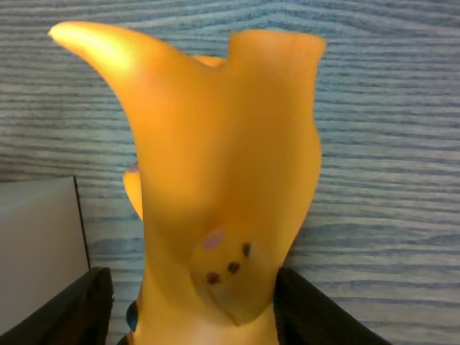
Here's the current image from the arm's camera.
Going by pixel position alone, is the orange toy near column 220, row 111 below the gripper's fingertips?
No.
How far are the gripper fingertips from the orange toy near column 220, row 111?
5.3cm.
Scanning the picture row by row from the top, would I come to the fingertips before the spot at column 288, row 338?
Yes.
